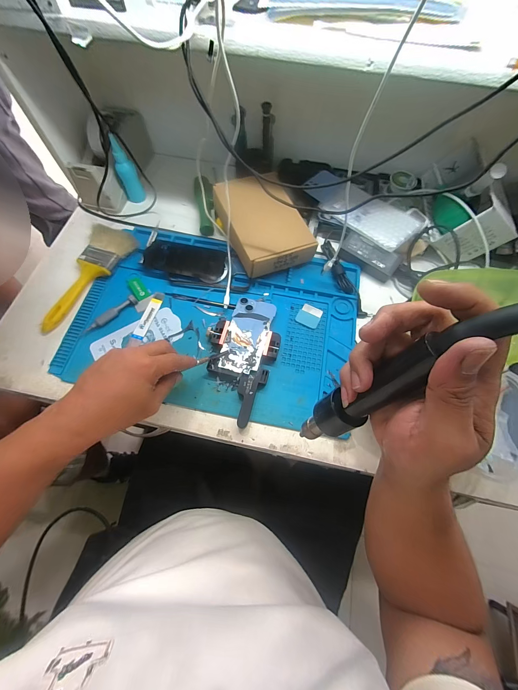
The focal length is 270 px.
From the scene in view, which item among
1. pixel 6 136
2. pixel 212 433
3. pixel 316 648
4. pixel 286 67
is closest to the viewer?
pixel 316 648

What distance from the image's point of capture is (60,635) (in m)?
0.203

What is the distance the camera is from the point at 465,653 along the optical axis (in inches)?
9.19

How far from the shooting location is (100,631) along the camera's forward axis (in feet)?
0.666

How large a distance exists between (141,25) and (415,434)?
1.793 feet

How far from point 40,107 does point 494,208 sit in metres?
0.753

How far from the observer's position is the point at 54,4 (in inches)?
12.36

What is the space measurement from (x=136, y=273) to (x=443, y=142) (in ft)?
2.096

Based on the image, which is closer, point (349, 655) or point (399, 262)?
point (349, 655)

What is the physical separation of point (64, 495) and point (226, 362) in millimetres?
1055

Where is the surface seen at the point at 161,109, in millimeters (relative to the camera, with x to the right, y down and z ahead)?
(-216, -520, 590)

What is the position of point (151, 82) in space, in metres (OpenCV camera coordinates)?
(-0.223, -0.544, 0.553)

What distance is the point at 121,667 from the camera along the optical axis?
179mm

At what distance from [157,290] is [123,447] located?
0.884 meters

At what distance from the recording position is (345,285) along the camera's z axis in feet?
1.624

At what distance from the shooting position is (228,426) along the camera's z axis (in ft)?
1.314

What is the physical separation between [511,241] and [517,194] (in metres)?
0.135

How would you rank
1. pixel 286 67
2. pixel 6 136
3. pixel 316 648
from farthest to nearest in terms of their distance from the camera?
pixel 6 136 → pixel 286 67 → pixel 316 648

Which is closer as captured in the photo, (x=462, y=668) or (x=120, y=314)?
(x=462, y=668)

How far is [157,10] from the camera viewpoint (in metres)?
0.333

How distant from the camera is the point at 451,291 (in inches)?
6.10

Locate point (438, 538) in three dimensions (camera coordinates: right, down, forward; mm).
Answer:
(154, 166, 228)

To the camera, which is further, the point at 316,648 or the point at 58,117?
the point at 58,117
